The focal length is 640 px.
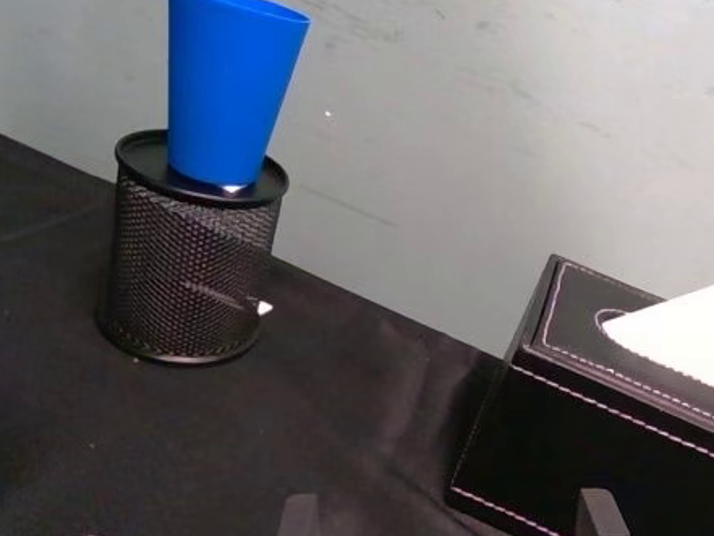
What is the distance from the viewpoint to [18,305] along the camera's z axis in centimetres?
34.7

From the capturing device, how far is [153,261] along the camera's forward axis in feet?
1.034

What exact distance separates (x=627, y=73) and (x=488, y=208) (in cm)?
18.2

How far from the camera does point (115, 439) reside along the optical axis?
0.923 ft

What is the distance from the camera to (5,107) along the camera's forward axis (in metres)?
0.897

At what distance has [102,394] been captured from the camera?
1.002 feet

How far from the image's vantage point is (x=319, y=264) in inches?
30.43

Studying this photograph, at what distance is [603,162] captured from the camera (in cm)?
60.1

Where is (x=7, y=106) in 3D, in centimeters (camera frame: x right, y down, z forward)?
(-46.5, -21.5, 89.5)

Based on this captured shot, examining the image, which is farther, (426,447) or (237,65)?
(426,447)

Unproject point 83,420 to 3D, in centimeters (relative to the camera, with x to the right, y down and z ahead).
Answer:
(-12.1, 6.8, 28.8)

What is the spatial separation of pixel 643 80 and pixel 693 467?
42.7 cm

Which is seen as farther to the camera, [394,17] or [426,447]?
[394,17]

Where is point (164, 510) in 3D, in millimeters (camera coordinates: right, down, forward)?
(-77, 97, 254)

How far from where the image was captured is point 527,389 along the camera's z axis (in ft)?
0.851

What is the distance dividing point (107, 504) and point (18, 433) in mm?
54

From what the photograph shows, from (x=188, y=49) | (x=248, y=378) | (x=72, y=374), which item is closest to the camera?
(x=188, y=49)

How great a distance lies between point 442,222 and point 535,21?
0.217m

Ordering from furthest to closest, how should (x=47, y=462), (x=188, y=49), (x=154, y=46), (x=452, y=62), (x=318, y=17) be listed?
(x=154, y=46) > (x=318, y=17) > (x=452, y=62) > (x=188, y=49) > (x=47, y=462)

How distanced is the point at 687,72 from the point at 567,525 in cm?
44.4

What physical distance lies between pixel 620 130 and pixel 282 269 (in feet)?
1.152

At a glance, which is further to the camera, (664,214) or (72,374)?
(664,214)

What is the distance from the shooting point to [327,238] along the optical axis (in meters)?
0.756
